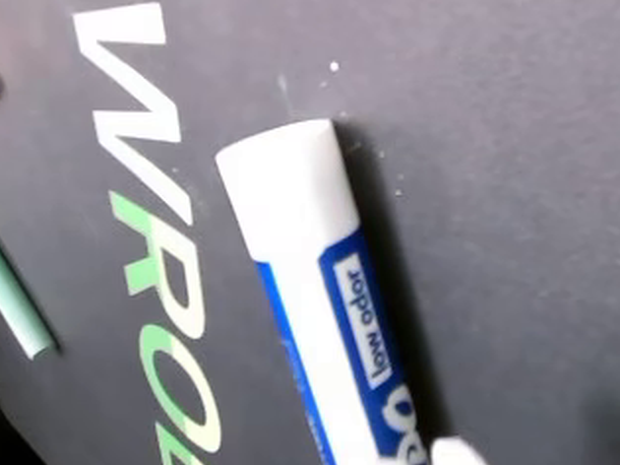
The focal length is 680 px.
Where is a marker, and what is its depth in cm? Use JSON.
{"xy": [284, 176], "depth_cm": 9.9}
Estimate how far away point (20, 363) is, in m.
0.292
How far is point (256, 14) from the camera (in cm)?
11.2
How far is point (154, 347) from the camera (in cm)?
18.9
